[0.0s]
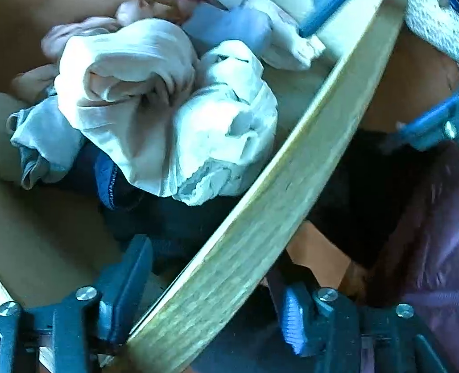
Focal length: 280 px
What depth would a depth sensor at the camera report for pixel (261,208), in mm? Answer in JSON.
{"estimate_mm": 102}
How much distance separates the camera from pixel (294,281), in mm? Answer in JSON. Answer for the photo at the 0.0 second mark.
{"estimate_mm": 92}
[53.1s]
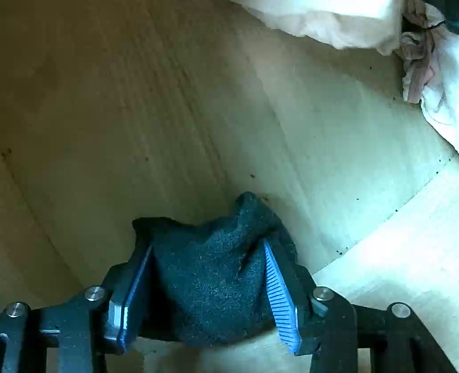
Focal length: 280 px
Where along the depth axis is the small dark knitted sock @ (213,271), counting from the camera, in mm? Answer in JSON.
{"estimate_mm": 97}
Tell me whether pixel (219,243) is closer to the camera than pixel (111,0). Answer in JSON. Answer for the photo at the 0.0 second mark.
{"estimate": true}
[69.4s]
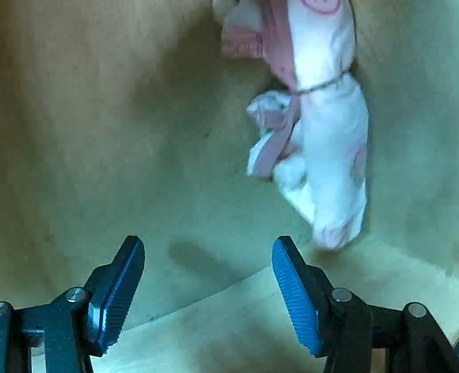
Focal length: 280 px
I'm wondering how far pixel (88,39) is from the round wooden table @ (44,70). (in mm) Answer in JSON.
{"estimate_mm": 27}
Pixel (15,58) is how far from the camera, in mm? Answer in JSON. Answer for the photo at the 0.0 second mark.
{"estimate_mm": 222}
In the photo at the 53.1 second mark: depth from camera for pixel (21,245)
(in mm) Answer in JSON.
{"estimate_mm": 110}
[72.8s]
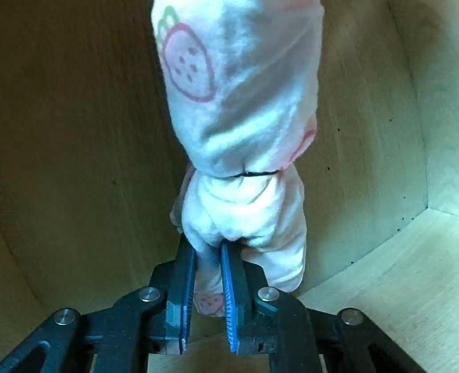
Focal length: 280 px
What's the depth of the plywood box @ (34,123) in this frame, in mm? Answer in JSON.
{"estimate_mm": 92}
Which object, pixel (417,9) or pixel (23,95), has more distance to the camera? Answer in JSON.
{"estimate": "pixel (417,9)"}
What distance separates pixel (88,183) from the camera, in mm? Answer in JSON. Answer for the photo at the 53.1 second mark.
{"estimate_mm": 133}
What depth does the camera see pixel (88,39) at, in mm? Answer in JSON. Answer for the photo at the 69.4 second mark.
{"estimate_mm": 108}
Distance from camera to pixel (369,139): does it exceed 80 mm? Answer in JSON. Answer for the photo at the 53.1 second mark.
{"estimate": true}
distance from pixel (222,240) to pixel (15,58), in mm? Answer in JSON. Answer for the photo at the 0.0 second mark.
{"estimate_mm": 320}
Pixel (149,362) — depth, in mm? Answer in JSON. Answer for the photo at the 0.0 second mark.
{"estimate_mm": 82}
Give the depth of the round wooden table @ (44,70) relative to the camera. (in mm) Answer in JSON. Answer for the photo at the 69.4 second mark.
{"estimate_mm": 105}
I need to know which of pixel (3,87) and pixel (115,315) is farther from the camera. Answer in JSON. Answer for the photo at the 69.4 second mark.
{"estimate": "pixel (3,87)"}
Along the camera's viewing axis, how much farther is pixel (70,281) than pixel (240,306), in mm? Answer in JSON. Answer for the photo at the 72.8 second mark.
{"estimate_mm": 39}
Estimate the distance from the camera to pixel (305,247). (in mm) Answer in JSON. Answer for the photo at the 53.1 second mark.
{"estimate_mm": 156}
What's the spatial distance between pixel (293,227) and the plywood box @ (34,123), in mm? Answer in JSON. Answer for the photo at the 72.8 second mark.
{"estimate_mm": 112}
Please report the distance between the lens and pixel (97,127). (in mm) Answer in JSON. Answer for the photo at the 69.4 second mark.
{"estimate_mm": 123}
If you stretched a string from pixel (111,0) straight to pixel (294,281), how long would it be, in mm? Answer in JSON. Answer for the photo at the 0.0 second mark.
{"estimate_mm": 344}
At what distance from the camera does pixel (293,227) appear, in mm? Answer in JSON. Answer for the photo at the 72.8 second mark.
{"estimate_mm": 98}
